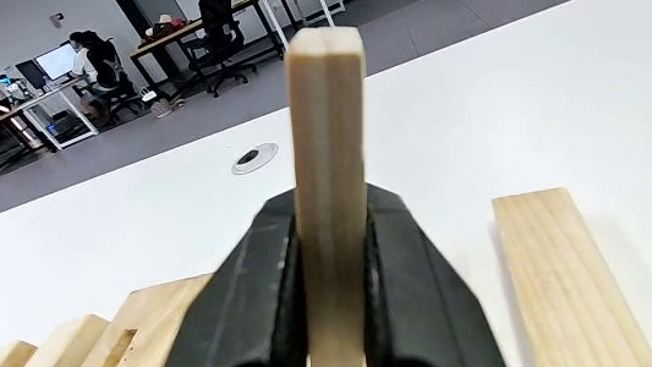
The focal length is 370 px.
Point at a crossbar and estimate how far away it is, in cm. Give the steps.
Position in the image: (326, 198)
Edges: (296, 225), (366, 220)
Size in pixels = sqrt((366 - 296)^2 + (225 - 220)^2) = 70 px
Physical size ≈ 1.3 cm
Distance from the camera = focal length * physical size / size in pixels = 370 * 1.3 / 70 = 6.9 cm
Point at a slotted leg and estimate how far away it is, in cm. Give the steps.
Position in the image: (570, 283)
Edges: (522, 327), (624, 297)
Size in pixels = sqrt((624 - 522)^2 + (327 - 297)^2) = 106 px
Physical size ≈ 3.9 cm
Distance from the camera = focal length * physical size / size in pixels = 370 * 3.9 / 106 = 13.6 cm
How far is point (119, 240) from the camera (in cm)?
38.7
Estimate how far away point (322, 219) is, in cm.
7.0
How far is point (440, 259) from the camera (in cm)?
6.5
